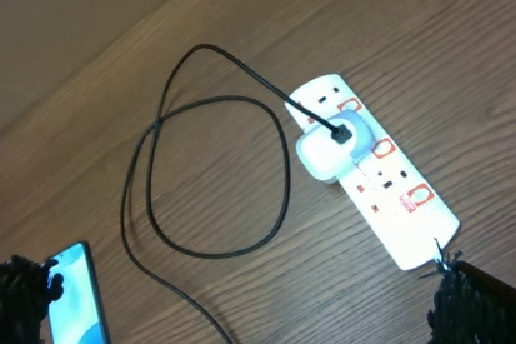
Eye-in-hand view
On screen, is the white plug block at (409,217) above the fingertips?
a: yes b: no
a: yes
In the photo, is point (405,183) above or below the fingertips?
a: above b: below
a: above
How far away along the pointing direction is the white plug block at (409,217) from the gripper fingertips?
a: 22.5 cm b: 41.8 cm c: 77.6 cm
a: 22.5 cm
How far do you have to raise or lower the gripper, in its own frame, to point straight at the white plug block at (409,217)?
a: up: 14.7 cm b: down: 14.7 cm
b: down: 14.7 cm
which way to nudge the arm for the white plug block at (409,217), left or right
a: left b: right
b: right
